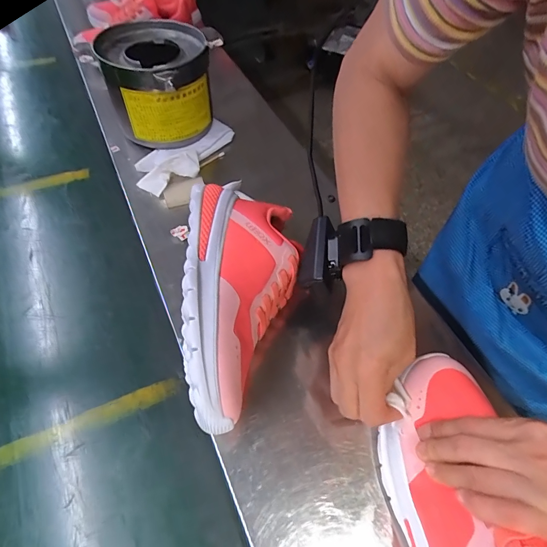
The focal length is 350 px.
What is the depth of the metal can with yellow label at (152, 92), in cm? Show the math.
Endpoints: (152, 19), (152, 148)
Physical size ≈ 18.1 cm
Size in pixels = 148 - 19 = 129 px
Depth = focal length · physical size / size in pixels = 350 · 18.1 / 129 = 49.1 cm
